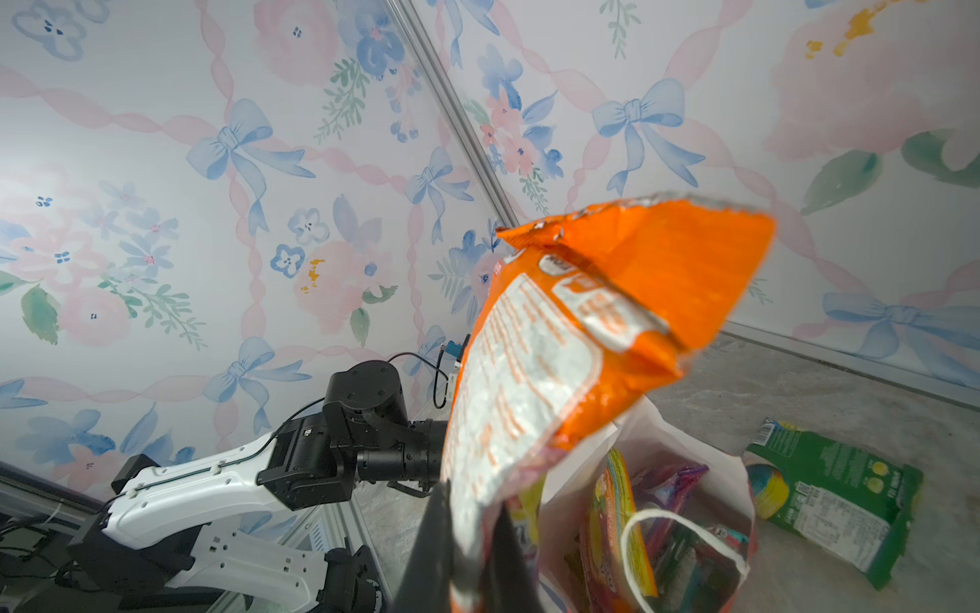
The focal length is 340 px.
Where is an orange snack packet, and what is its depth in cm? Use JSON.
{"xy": [617, 290], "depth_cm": 6.1}
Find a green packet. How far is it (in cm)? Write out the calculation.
Location: (828, 490)
Endpoints: (810, 540), (844, 444)
Size in pixels = sqrt((844 - 810)**2 + (540 - 444)**2) = 102 px
Real size ~ 12.2 cm
Depth = focal length * real size / size in pixels = 340 * 12.2 / 102 = 40.7 cm
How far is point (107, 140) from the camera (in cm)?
50.4
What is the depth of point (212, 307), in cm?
62.9
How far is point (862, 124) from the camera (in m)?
0.347
